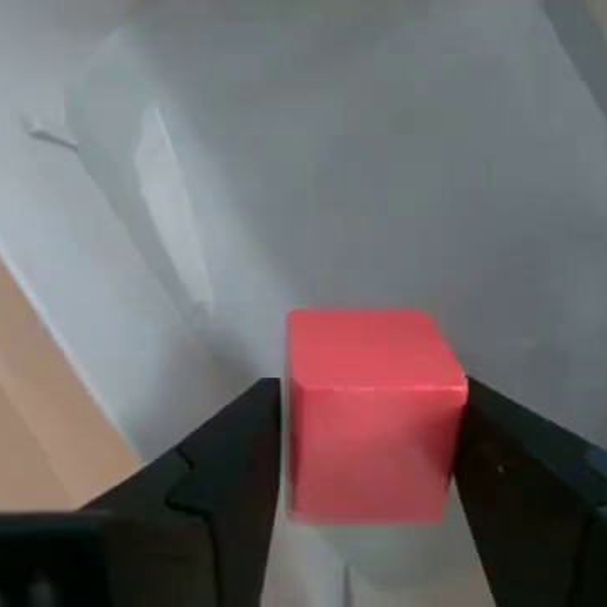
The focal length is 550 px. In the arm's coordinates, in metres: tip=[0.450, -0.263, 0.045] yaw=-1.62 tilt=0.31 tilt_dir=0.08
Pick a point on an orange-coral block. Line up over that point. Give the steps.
Orange-coral block: at (375, 413)
Going straight down, the gripper lands at: (370, 398)
Error right in the image ≈ 0.000 m
Error up in the image ≈ 0.001 m
Image right, in the arm's axes = (cos(yaw), sin(yaw)) = (cos(-1.62), sin(-1.62)) = (-0.049, -0.999)
Image up, in the arm's axes = (-sin(yaw), cos(yaw)) = (0.999, -0.049)
Move = error right × image right + error up × image up = 0.000 × (-0.049, -0.999) + 0.001 × (0.999, -0.049) = (0.001, 0.000) m
Target = tip + move = (0.450, -0.263) + (0.001, 0.000) = (0.451, -0.263) m
Distance to move = √(0.001² + 0.000²) = 0.001 m
Lined up before moving (within 0.02 m)? 0.001 < 0.02, so yes
